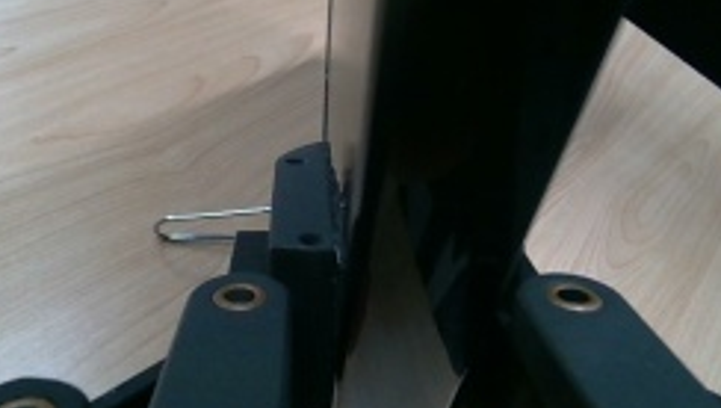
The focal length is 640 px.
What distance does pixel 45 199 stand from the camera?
26.0cm

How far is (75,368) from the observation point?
0.225 meters

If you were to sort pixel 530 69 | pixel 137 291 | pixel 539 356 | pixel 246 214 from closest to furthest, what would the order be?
pixel 530 69
pixel 539 356
pixel 137 291
pixel 246 214

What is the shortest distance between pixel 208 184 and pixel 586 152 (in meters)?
0.263

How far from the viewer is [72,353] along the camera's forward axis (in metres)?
0.228

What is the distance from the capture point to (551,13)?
0.160ft

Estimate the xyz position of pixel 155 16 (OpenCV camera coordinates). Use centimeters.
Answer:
(-11.9, -10.8, 35.8)

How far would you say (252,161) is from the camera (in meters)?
0.320

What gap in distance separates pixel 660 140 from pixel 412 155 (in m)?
0.480

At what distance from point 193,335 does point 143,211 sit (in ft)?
0.729

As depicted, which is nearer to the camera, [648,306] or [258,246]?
[258,246]

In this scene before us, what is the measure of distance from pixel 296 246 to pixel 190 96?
267 millimetres

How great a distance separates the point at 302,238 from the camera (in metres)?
0.087

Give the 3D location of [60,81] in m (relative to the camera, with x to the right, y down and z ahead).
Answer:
(-0.148, -0.060, 0.302)

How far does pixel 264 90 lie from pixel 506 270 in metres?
0.304

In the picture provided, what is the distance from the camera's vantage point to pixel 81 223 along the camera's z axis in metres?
0.260

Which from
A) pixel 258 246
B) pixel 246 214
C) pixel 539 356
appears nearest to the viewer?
pixel 539 356

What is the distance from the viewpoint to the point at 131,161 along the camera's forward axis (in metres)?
0.290

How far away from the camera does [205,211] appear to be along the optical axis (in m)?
0.290

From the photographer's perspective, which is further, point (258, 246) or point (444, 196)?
point (258, 246)

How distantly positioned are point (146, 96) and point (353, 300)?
276mm

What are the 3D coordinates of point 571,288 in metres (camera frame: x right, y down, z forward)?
(0.026, 0.010, 0.081)

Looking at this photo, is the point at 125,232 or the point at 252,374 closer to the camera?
the point at 252,374
